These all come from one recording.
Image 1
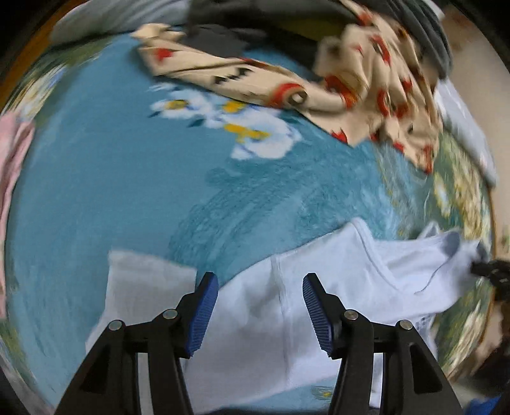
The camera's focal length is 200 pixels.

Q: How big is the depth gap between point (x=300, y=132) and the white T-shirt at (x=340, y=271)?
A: Around 3.1 cm deeper.
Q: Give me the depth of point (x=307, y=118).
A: Estimated at 18.8 cm.
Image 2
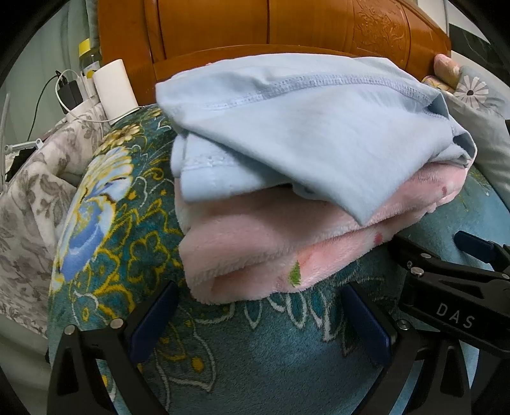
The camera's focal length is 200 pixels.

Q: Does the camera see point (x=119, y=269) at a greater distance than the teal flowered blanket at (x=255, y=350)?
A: yep
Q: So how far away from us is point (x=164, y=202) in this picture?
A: I'd estimate 14.7 cm.
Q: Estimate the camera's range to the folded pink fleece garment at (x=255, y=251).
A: The depth is 7.3 cm.
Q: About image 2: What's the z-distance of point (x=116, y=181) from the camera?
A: Around 17.5 cm.
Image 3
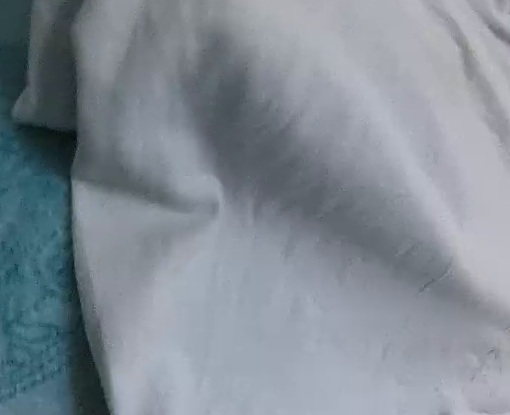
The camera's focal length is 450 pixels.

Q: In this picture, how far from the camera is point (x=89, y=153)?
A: It's about 12.3 cm away.
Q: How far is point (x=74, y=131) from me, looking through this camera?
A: Close to 12.7 cm.
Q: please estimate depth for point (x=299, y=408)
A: It's about 14.7 cm away.
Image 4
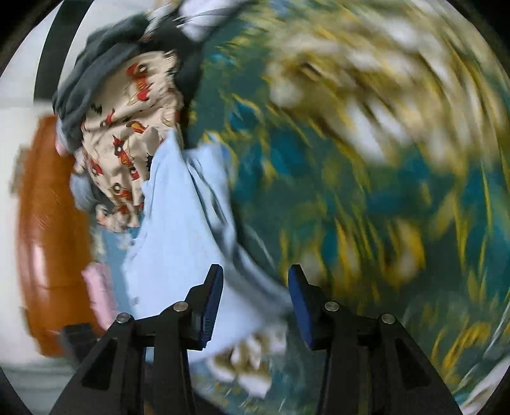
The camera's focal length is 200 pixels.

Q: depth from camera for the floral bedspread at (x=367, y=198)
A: 10.8 cm from the camera.
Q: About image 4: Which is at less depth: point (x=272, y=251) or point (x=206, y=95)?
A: I'd say point (x=272, y=251).
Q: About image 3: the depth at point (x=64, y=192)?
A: 12.2 cm.
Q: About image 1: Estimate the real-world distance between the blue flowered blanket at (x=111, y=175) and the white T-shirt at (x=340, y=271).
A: 22.4 cm or so.
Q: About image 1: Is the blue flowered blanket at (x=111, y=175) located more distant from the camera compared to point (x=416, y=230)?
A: nope
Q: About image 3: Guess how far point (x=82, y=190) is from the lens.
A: Estimated at 12.6 cm.
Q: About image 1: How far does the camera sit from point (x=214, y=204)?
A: 15.7 cm.
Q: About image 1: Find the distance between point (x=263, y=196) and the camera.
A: I'd estimate 16.5 cm.
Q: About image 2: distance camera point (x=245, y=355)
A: The camera is 7.8 cm from point (x=245, y=355).
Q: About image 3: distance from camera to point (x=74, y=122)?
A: 12.2 cm, roughly.
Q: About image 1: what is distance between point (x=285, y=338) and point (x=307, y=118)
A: My estimate is 21.4 cm.
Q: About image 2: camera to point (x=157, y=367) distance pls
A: 7.3 cm, roughly.
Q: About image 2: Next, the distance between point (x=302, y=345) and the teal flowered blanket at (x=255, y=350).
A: Looks like 2.3 cm.
